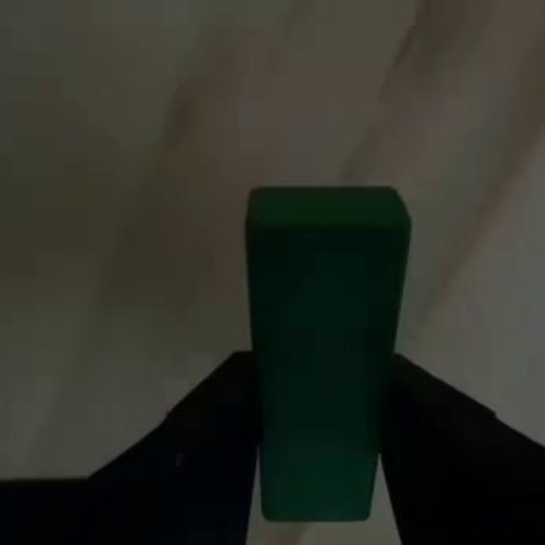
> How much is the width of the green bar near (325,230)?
2 centimetres wide.
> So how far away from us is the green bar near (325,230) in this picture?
It's about 7 centimetres away.
